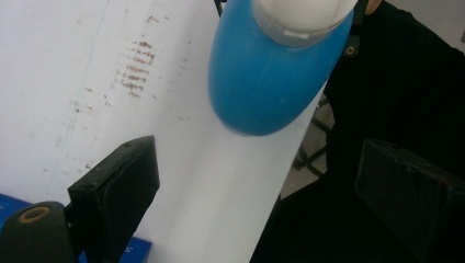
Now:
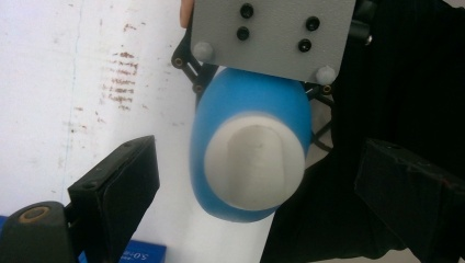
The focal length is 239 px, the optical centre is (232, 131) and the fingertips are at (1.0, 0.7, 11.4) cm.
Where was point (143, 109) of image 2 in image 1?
[152, 98]
